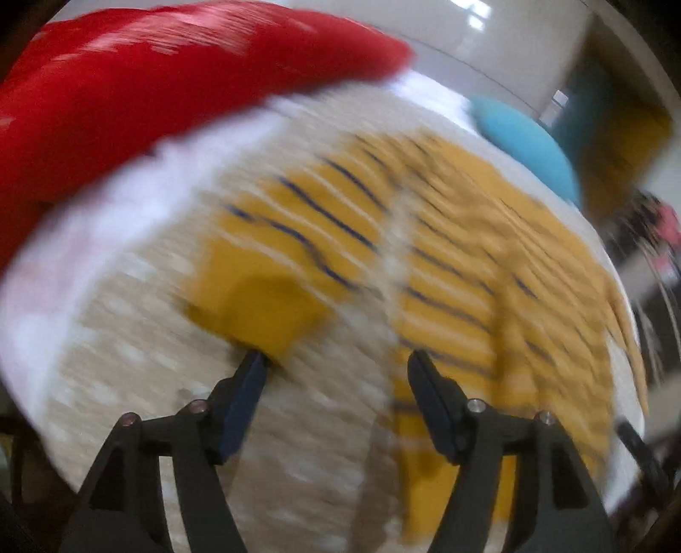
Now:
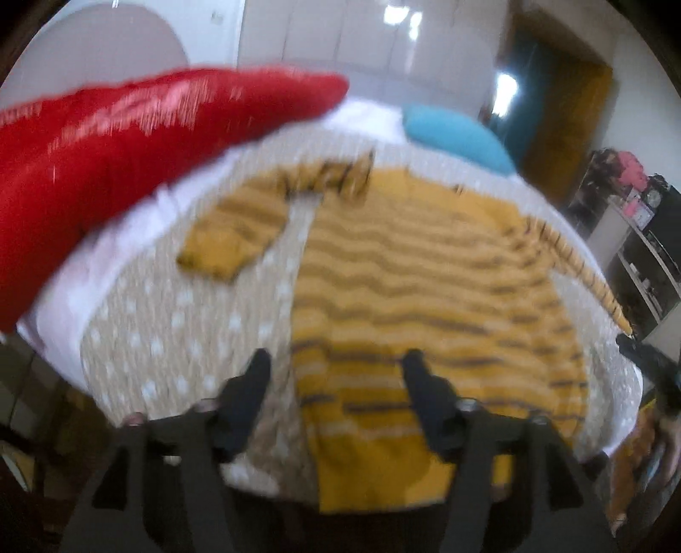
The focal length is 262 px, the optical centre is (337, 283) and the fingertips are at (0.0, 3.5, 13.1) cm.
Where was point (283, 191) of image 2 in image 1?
[369, 172]
